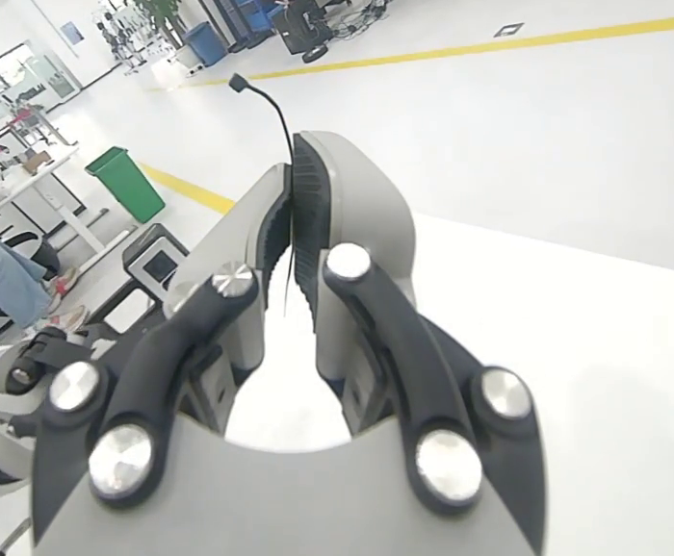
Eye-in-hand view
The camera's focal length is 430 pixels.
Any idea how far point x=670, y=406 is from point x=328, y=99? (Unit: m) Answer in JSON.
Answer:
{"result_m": 2.63}
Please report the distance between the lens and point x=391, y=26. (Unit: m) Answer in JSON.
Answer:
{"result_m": 3.04}
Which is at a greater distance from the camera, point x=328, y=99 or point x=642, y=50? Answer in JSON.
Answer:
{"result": "point x=328, y=99"}
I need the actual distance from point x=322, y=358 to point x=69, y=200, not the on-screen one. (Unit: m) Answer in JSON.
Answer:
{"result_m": 3.47}
